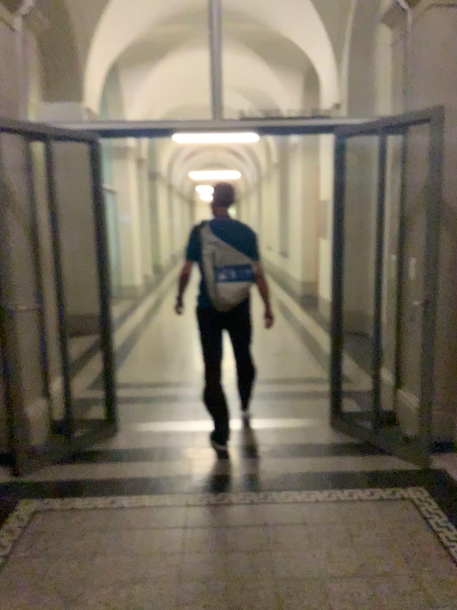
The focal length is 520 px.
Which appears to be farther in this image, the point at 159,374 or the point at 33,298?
the point at 159,374

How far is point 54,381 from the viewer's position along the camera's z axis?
3859 millimetres

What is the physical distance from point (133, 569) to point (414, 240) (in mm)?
2574

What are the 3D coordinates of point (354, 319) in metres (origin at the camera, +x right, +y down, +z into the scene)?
(0.92, 0.15, 3.75)

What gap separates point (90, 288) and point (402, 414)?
260cm

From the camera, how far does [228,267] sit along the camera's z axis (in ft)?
11.3

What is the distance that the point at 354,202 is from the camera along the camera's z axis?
3.63 metres

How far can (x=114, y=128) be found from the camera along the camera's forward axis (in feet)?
11.8

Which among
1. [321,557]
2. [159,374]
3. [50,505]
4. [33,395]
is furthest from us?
[159,374]

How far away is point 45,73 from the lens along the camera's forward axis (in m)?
3.86

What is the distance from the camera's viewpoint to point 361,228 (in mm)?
3695

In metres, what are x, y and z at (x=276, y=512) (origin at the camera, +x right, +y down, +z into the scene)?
(0.25, 1.11, 2.69)

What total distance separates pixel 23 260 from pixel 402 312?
2539 mm

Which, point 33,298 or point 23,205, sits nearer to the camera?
point 23,205

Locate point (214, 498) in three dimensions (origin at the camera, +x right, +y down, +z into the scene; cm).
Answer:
(-7, 110, 284)

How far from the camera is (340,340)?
381 centimetres

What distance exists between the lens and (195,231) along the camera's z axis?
3545mm

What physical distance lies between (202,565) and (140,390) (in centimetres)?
240

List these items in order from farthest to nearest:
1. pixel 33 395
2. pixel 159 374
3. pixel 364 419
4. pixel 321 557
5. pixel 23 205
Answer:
pixel 159 374 → pixel 364 419 → pixel 33 395 → pixel 23 205 → pixel 321 557

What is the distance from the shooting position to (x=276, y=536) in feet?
8.18

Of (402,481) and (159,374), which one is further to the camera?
(159,374)

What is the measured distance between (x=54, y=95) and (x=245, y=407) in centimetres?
282

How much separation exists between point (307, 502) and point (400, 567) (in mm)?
613
